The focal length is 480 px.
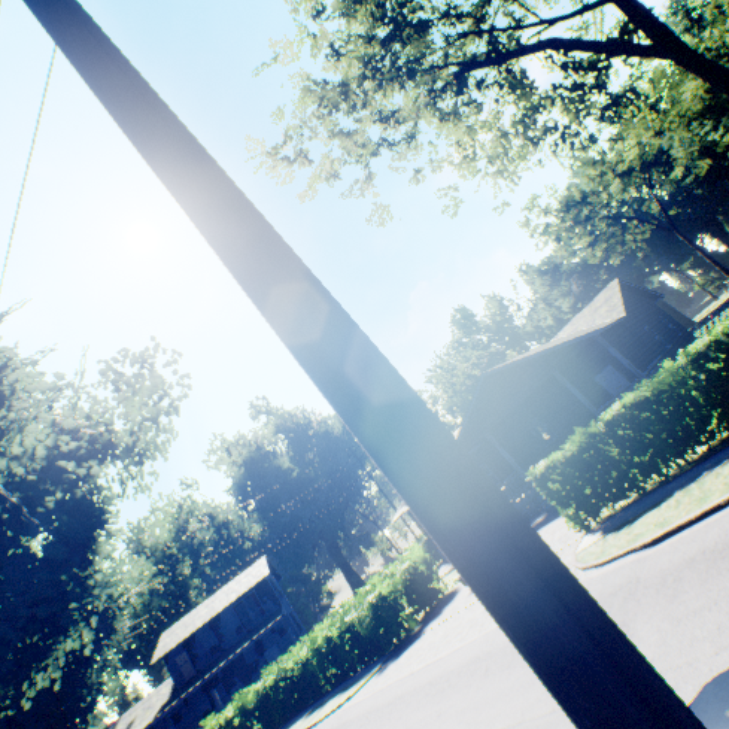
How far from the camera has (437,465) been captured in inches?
47.6

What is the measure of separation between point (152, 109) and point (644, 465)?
14813 mm

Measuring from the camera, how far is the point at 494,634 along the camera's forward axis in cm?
1268

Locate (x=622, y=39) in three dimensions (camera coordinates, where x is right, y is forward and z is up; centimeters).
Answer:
(804, 1484, 1023)

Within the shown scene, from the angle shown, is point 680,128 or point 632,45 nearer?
point 632,45

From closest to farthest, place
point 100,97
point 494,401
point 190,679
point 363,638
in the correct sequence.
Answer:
point 100,97 < point 363,638 < point 494,401 < point 190,679

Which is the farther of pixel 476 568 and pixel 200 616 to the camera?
pixel 200 616

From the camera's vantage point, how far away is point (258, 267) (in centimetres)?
144

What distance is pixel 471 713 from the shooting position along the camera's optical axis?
9.51 meters

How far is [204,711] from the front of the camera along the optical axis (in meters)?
39.6

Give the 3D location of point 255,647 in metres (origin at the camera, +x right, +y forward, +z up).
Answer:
(-9.42, 41.75, -23.91)

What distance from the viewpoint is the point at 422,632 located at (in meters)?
19.8

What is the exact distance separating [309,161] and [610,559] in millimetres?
16612

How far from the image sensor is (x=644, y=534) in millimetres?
10871

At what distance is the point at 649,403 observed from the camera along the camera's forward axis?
13299 millimetres

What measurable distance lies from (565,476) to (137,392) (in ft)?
51.9

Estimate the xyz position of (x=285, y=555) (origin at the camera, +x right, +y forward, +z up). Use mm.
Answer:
(-13463, 81042, -31456)

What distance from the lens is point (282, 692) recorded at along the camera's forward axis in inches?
981

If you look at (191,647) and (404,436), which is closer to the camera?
(404,436)

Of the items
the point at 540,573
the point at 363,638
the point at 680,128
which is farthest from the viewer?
the point at 680,128

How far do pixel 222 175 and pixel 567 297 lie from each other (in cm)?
8723

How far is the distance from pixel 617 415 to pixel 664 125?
39.9m

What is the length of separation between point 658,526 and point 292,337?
11.8 m
